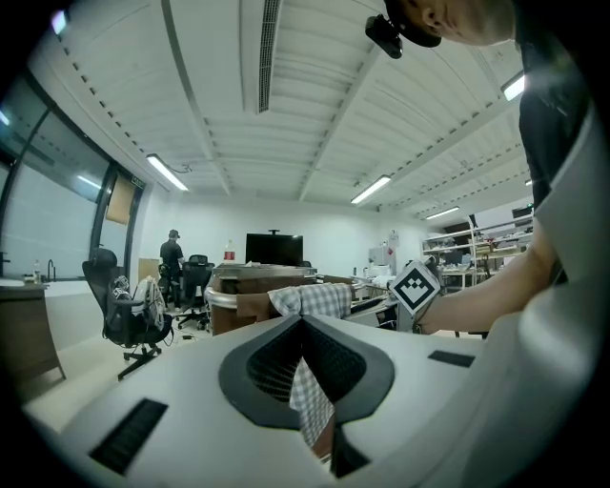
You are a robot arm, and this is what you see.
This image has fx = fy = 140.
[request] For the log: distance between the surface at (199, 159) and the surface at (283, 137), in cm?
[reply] 173.4 centimetres
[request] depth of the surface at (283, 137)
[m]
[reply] 1.961 metres
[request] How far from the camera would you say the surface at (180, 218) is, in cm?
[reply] 303.2 centimetres
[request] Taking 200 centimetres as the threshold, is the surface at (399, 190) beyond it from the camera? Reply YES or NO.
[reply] YES
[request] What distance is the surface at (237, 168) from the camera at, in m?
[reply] 2.678 metres
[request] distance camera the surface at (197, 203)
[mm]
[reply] 3201 millimetres
